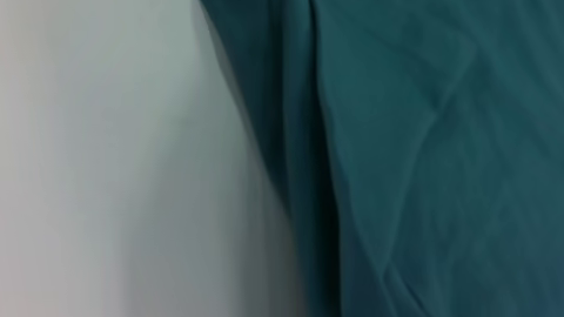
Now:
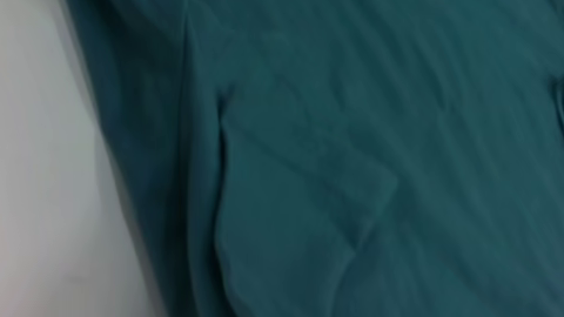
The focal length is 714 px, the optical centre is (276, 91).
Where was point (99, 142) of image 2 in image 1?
[195, 4]
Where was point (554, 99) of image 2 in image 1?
out of view
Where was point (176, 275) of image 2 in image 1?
[273, 126]
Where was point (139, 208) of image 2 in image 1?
[235, 65]
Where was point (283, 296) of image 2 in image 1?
[373, 148]
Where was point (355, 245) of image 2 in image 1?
[436, 110]
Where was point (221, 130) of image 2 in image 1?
out of view
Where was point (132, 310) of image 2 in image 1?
[235, 154]
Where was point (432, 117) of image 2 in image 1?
out of view
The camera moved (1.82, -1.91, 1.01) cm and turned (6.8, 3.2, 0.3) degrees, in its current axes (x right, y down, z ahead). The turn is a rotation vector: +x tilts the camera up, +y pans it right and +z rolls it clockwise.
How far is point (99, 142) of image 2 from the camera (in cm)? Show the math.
Match in image 1: (195, 4)
Lens distortion: small
Corrected for the turn = (195, 4) rotated by (-6.8, -3.2, -0.3) degrees = (155, 89)
Shift in x = 155 − 99 = 56 px
Pixels from centre = 155 − 276 = -121 px
Depth = (focal length × move right − pixels from centre × move ahead) / shift = (714 × 1.82 − (-121) × 1.01) / 56 = (1299.48 − (-122.21)) / 56 = 1421.69 / 56 = 25.4 cm
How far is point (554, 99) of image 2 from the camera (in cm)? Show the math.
Match in image 1: out of view, so can't triangulate
Estimated depth ≈ 48.6 cm
